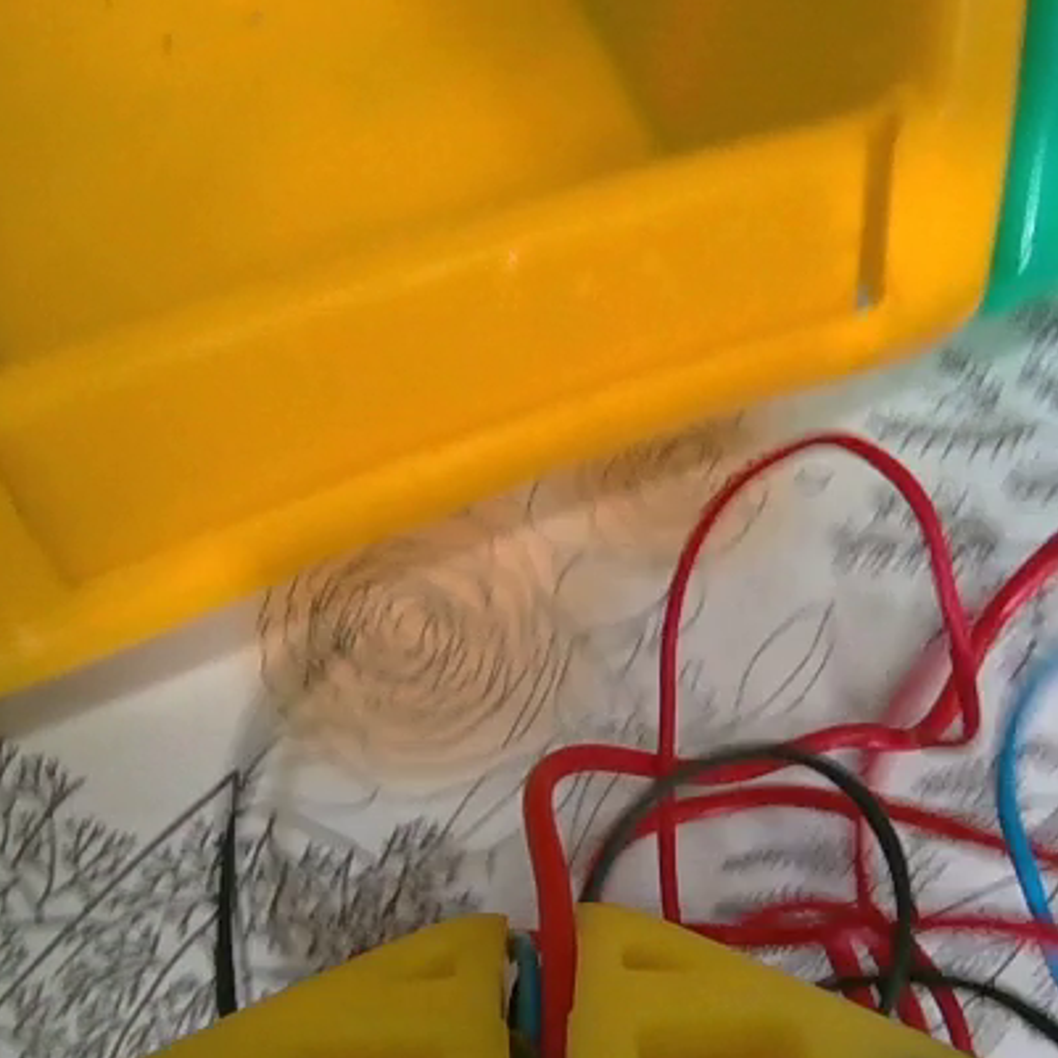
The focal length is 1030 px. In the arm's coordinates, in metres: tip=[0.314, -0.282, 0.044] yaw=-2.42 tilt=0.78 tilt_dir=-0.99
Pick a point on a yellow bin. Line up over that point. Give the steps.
Yellow bin: pixel (106, 283)
Where the gripper would land: (503, 954)
Error right in the picture ≈ -0.053 m
Error up in the picture ≈ 0.085 m
Picture right, in the arm's axes = (cos(yaw), sin(yaw)) = (cos(-2.42), sin(-2.42)) = (-0.751, -0.661)
Picture up, in the arm's axes = (-sin(yaw), cos(yaw)) = (0.661, -0.751)
Move = error right × picture right + error up × picture up = -0.053 × (-0.751, -0.661) + 0.085 × (0.661, -0.751) = (0.096, -0.029) m
Target = tip + move = (0.314, -0.282) + (0.096, -0.029) = (0.410, -0.311) m
Distance to move = √(0.096² + (-0.029)²) = 0.100 m
Lined up already (within 0.02 m)? 0.100 ≥ 0.02, so no
